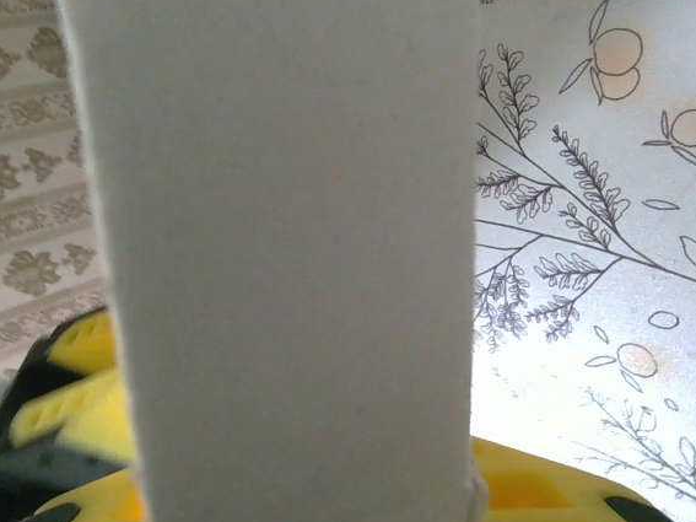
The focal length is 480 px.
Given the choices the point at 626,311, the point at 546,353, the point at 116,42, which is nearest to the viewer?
the point at 116,42

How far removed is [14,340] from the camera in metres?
0.662

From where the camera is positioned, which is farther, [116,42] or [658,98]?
[658,98]

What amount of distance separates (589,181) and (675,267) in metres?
0.025

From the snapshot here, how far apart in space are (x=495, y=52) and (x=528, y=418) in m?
0.110

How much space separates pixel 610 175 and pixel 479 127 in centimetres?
3.7

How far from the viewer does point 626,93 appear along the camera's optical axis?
0.096 metres

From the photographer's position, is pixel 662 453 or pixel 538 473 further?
pixel 662 453

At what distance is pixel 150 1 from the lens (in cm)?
4.0

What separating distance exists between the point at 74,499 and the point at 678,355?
4.68 inches

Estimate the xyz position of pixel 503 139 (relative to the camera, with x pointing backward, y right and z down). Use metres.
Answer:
(-0.124, 0.040, -0.031)

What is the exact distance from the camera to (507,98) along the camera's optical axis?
0.119 metres

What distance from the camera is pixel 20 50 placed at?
63.9cm

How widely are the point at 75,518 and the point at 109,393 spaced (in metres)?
0.148

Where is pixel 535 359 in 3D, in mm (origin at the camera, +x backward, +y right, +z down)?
(-142, 55, 29)

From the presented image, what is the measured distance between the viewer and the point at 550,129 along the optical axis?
112 mm

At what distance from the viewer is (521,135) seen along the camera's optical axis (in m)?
0.119

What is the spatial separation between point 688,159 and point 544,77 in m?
0.034

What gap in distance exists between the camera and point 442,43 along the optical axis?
0.156 ft

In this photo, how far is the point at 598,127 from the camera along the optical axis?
103 millimetres

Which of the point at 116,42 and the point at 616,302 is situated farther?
the point at 616,302

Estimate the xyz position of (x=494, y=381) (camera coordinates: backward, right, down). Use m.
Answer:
(-0.161, 0.049, 0.040)

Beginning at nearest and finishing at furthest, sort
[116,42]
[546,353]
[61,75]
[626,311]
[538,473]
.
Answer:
[116,42]
[538,473]
[626,311]
[546,353]
[61,75]
